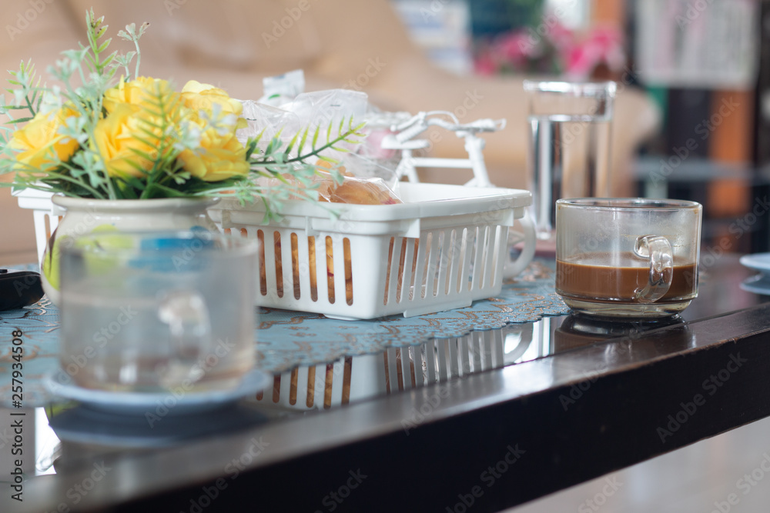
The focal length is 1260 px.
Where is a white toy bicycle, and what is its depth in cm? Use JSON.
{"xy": [470, 163], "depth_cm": 96.4}
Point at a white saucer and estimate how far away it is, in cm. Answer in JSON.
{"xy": [154, 400], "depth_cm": 57.2}
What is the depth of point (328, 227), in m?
0.744
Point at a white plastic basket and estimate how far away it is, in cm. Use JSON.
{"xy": [367, 248], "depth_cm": 73.8}
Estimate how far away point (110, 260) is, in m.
0.572
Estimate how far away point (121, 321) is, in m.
0.571
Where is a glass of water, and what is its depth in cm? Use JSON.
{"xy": [158, 311], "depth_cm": 56.4}
